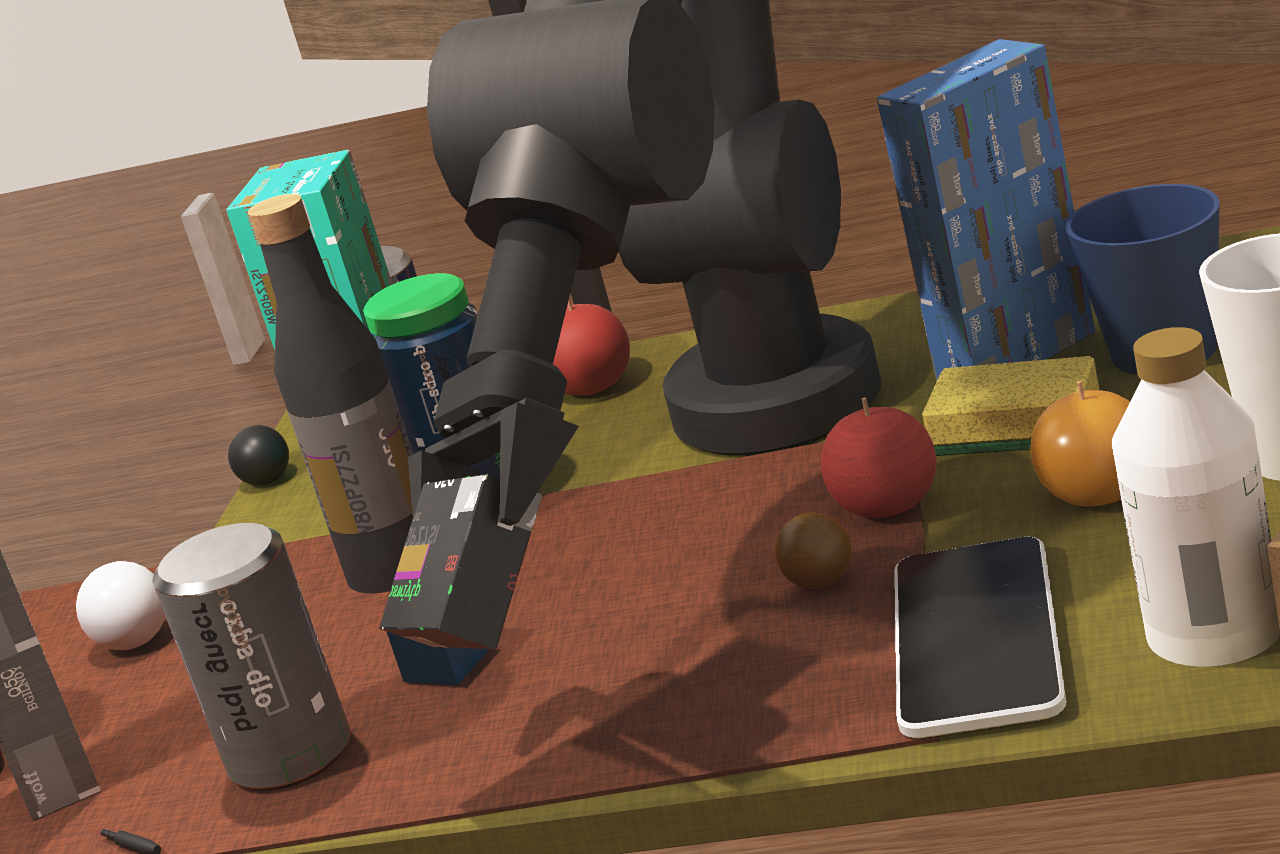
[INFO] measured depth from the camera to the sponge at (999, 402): 1.25 m
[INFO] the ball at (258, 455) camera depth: 1.45 m
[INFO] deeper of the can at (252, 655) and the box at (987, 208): the box
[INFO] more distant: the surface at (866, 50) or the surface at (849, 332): the surface at (866, 50)
